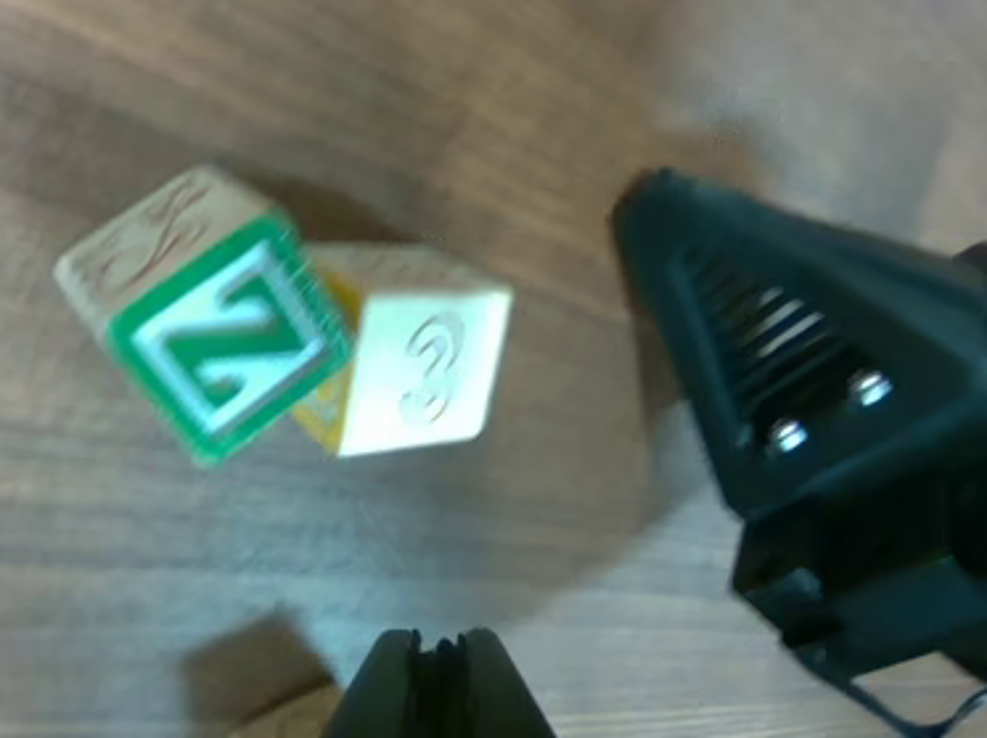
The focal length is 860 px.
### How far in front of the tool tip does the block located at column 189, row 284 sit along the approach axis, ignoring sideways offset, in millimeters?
Approximately 41 mm

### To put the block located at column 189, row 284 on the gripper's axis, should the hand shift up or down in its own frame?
Up

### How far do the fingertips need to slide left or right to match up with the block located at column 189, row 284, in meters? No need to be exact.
Left by 0.04 m

